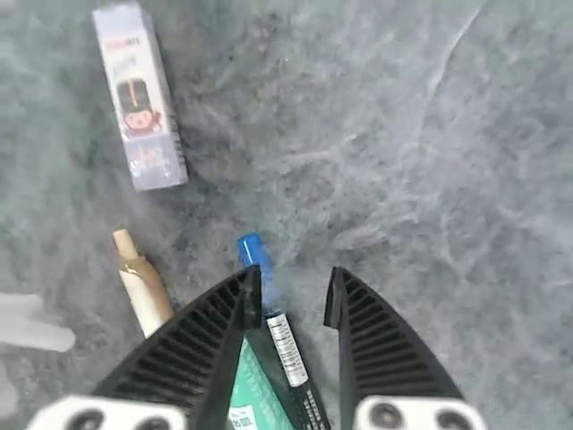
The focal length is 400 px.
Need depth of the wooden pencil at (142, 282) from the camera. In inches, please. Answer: Around 6.2 inches
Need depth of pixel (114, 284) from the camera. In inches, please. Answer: Around 6.4 inches
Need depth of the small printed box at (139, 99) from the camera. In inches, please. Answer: Around 5.6 inches
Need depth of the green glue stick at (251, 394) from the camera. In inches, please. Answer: Around 5.9 inches
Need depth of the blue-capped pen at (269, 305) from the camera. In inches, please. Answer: Around 6.4 inches
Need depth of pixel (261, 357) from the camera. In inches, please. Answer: Around 6.4 inches
